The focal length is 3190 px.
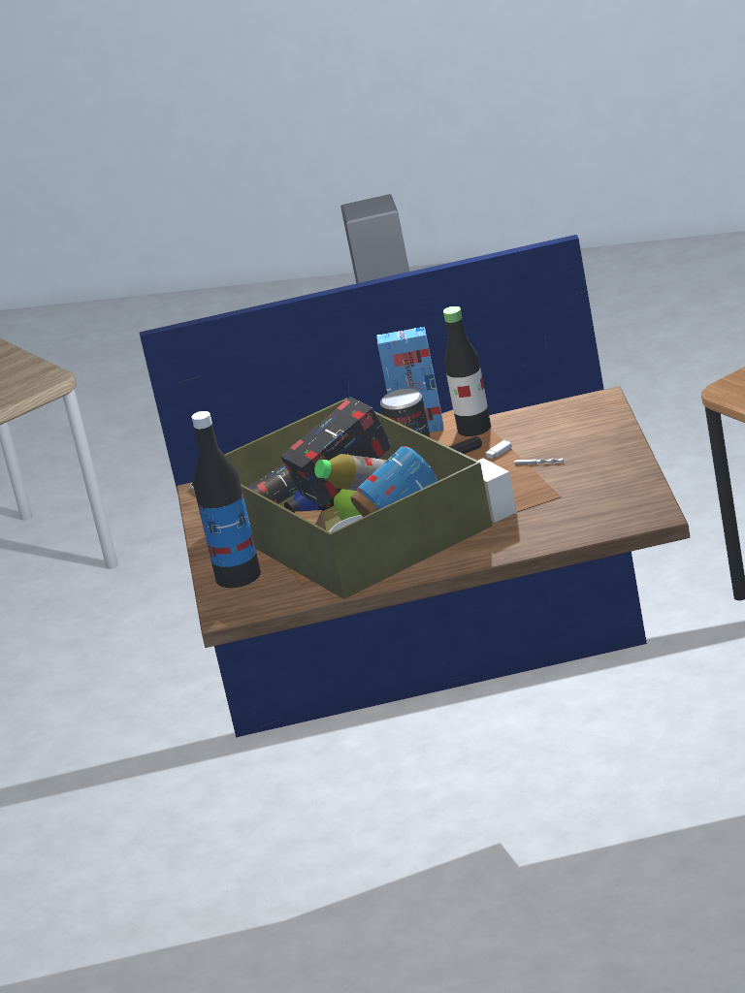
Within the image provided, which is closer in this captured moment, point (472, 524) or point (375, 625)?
point (472, 524)

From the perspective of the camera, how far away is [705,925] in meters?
5.392

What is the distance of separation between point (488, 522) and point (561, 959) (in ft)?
2.494

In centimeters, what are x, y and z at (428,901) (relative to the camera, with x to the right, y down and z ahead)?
(9.8, 71.2, 560.7)

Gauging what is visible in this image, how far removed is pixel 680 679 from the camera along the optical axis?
611.3cm

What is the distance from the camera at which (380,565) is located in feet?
16.933

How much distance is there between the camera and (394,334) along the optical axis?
18.258ft

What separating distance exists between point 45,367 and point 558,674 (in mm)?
1384

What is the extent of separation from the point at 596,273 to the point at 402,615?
6.438ft

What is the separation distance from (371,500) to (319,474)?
10.5 centimetres

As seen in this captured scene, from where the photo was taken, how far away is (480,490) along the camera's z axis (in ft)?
17.166

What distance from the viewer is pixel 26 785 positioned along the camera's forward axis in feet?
20.375

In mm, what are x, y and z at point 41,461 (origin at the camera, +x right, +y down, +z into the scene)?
(-781, -83, 7518)

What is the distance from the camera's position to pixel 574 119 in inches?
310.33

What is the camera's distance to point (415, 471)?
521.1cm

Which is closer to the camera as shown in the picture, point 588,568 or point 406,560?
point 406,560

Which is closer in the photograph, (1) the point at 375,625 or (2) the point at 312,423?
(2) the point at 312,423
